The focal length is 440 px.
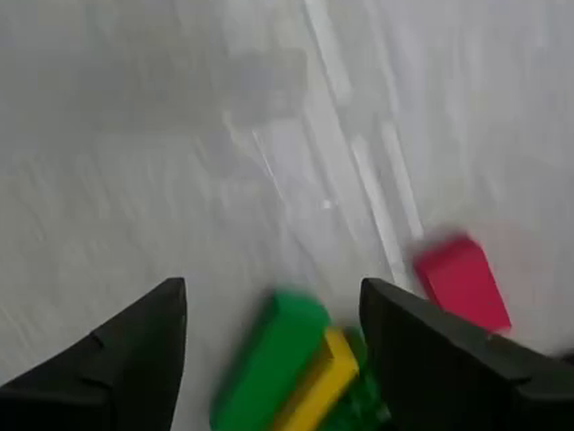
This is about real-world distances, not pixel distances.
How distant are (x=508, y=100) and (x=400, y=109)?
5.0 cm

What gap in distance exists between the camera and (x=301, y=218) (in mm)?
210

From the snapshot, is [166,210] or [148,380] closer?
[148,380]

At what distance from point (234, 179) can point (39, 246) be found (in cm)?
9.5

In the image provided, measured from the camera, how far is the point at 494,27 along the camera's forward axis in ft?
0.633

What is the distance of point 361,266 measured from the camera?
229mm

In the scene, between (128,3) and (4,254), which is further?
(4,254)

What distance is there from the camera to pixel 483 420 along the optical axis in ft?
0.215

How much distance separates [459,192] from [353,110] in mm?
70

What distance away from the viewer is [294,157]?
0.197 m

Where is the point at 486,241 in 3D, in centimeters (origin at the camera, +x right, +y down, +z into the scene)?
(10.1, 1.3, 23.8)

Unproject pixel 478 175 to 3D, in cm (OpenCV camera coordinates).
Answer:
(9.0, -1.9, 22.1)

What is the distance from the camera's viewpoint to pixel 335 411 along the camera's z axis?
242 millimetres

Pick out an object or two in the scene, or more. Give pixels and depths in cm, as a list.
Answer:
- red block (462, 285): 23.0 cm
- green long brick (268, 363): 22.5 cm

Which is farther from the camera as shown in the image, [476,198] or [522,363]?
[476,198]

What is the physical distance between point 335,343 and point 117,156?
0.474 feet

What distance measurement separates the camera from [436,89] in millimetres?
199

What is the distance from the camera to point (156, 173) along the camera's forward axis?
0.186 meters
